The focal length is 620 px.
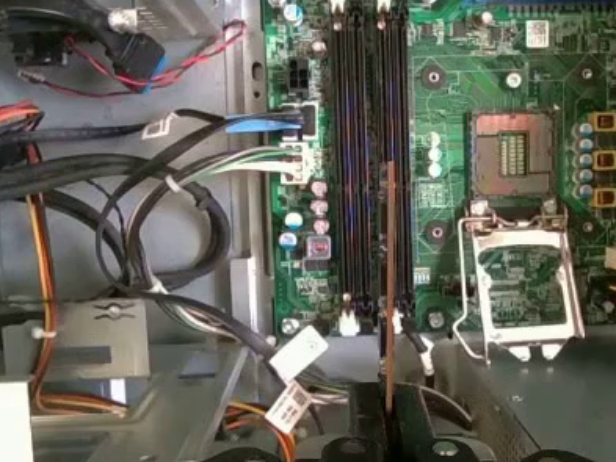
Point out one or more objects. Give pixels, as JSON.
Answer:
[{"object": "ram", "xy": [391, 285]}]

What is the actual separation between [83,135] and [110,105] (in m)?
0.020

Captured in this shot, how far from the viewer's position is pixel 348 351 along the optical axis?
31.3 centimetres

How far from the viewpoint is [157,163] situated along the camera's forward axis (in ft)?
0.856

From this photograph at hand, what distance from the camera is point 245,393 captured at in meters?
0.314

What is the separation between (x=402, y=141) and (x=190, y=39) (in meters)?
0.115

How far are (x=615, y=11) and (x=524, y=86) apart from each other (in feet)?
0.188

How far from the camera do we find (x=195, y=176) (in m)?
0.246

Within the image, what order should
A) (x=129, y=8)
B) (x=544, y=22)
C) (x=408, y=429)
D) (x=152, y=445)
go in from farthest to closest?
(x=544, y=22), (x=129, y=8), (x=152, y=445), (x=408, y=429)

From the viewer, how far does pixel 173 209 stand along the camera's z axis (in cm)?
31.5

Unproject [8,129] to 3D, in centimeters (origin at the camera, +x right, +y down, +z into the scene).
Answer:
(-14.0, -4.8, 29.5)

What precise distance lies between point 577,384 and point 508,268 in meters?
0.069

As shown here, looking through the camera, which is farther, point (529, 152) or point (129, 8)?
point (529, 152)

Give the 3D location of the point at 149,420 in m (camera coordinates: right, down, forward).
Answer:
(-0.054, 0.065, 0.218)

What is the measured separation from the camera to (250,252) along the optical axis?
1.018 feet

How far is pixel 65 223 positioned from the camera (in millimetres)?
315

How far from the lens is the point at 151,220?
12.41 inches

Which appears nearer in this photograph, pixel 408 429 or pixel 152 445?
pixel 408 429
